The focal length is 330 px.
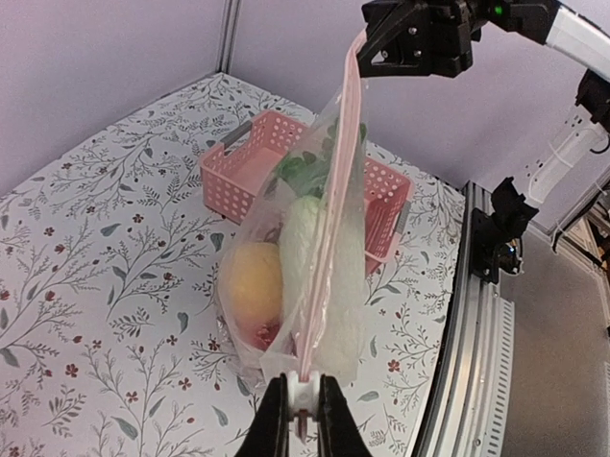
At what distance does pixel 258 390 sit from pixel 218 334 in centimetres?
8.2

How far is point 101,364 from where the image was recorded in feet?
0.982

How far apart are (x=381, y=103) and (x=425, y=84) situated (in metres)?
0.117

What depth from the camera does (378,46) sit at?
222 millimetres

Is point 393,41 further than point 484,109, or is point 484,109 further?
point 484,109

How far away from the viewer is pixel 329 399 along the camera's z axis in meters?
0.078

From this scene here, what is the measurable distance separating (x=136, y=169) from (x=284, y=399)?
0.521 m

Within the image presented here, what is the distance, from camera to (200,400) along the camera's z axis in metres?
0.311

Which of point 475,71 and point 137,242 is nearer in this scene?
point 137,242

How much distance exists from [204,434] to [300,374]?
11.12 inches

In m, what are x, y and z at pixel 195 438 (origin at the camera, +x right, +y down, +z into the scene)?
(-0.114, 0.220, 0.282)

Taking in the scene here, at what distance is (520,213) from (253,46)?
29.01 inches

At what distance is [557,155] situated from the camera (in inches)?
16.21

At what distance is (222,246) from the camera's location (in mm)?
450

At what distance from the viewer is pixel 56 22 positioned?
333 mm

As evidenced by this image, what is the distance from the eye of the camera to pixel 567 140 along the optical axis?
392 millimetres

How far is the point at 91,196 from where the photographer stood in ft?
1.434

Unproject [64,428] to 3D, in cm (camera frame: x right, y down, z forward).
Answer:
(-25.5, 21.5, 23.9)

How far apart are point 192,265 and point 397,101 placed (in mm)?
586

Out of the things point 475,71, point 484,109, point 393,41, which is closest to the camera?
point 393,41

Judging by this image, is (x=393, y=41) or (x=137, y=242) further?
(x=137, y=242)

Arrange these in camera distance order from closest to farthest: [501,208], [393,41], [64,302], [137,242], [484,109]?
[393,41] < [64,302] < [137,242] < [501,208] < [484,109]

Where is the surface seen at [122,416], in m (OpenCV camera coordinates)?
(-0.193, 0.201, 0.272)
